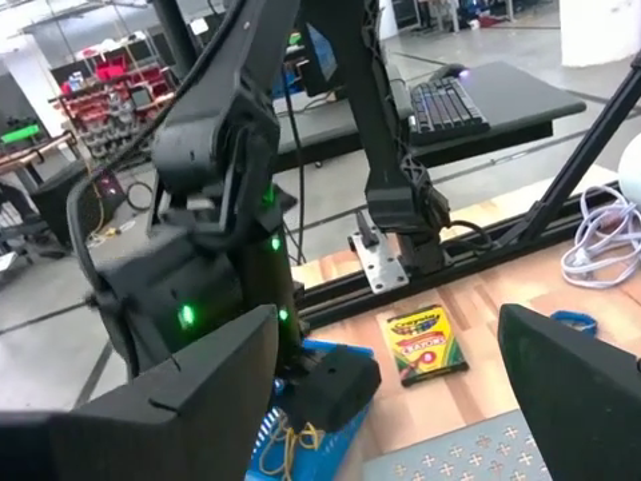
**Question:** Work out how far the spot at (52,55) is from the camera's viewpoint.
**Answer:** 455.5 centimeters

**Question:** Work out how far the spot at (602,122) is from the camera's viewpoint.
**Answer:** 49.4 centimeters

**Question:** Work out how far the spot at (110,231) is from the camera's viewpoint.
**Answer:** 405.0 centimeters

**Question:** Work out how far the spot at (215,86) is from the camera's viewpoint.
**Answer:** 28.4 centimeters

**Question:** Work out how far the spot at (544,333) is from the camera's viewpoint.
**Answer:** 8.4 centimeters

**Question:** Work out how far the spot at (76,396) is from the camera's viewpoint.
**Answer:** 213.6 centimeters

